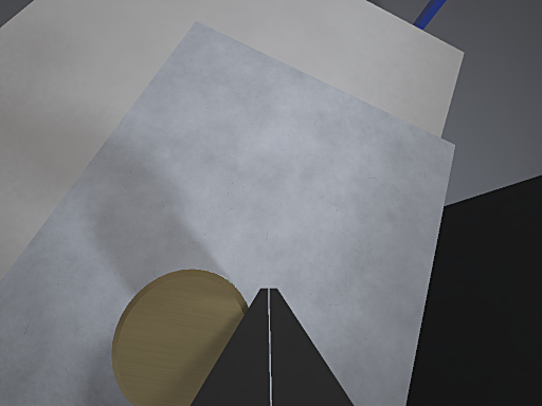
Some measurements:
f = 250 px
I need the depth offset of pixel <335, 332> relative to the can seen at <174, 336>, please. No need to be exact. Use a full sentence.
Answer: Taking the can seen at <174, 336> as the reference, pixel <335, 332> is farther away by 5 inches.
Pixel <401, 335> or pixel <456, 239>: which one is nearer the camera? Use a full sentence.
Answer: Of pixel <456, 239> and pixel <401, 335>, the one nearer the lens is pixel <401, 335>.
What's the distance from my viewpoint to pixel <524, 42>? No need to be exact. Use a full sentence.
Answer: Seen from the camera, pixel <524, 42> lies at a depth of 66 inches.
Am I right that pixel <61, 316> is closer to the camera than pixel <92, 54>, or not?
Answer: yes
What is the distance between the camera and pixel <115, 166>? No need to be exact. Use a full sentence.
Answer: The distance from the camera to pixel <115, 166> is 10 inches.
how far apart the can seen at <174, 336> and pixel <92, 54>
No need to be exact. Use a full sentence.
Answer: The Euclidean distance from the can seen at <174, 336> to pixel <92, 54> measures 13 inches.
